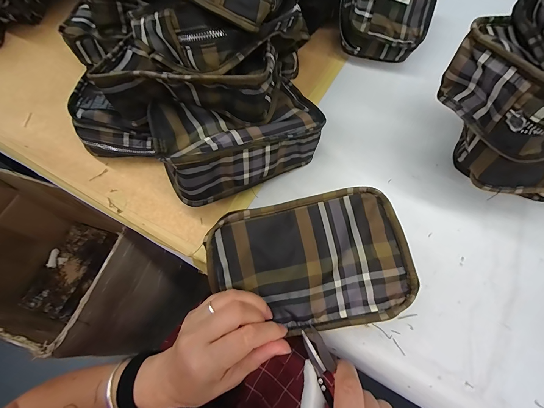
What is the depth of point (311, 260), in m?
0.229
